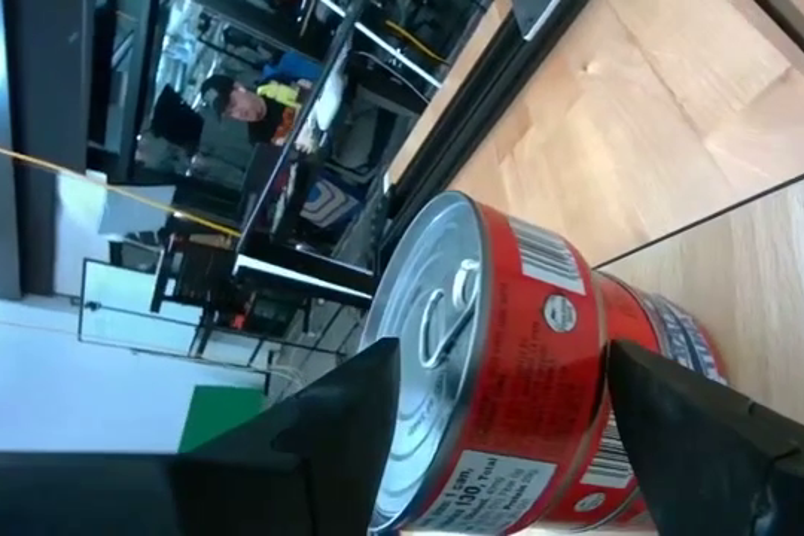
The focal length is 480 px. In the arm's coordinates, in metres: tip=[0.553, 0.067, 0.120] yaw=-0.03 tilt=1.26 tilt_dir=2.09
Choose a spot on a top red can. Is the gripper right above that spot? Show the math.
Top red can: at (499, 374)
Going straight down, the gripper lands at: (510, 357)
Gap right in the image ≈ 0.008 m, ignoring height (the point only appears left of the landing spot because of the viewpoint)
Gap up in the image ≈ -0.009 m
Image right, in the arm's axes = (cos(yaw), sin(yaw)) = (cos(-0.03), sin(-0.03)) = (1.000, -0.030)
Image up, in the arm's axes = (-sin(yaw), cos(yaw)) = (0.030, 1.000)
Move = gap right × image right + gap up × image up = 0.008 × (1.000, -0.030) + (-0.009) × (0.030, 1.000) = (0.008, -0.009) m
New position = tip + move = (0.553, 0.067) + (0.008, -0.009) = (0.561, 0.058) m
Distance to move = √(0.008² + (-0.009)²) = 0.012 m
Lined up (within 0.02 m)? 0.012 < 0.02, so yes
